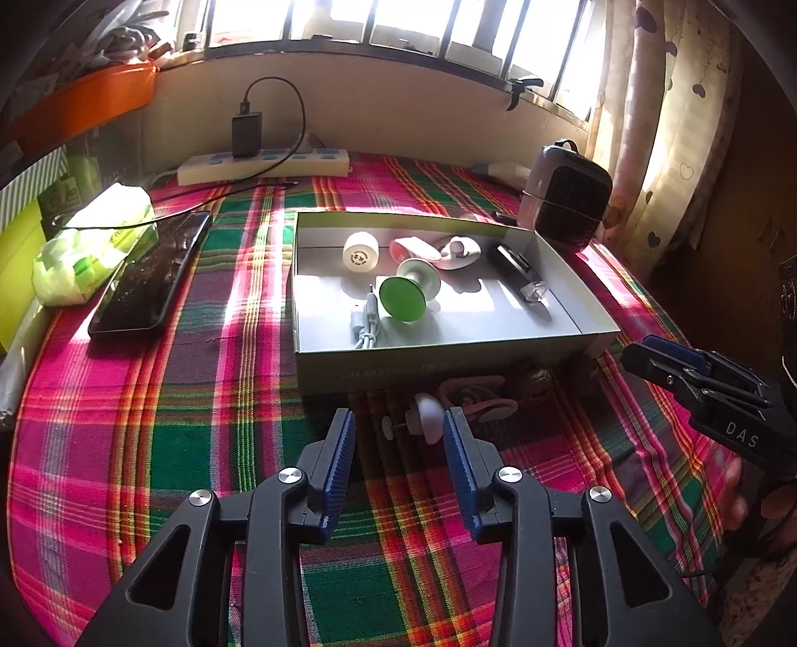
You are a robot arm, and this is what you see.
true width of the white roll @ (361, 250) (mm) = 26
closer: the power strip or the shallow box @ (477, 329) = shallow box
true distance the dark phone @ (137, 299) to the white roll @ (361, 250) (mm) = 177
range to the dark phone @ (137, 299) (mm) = 162
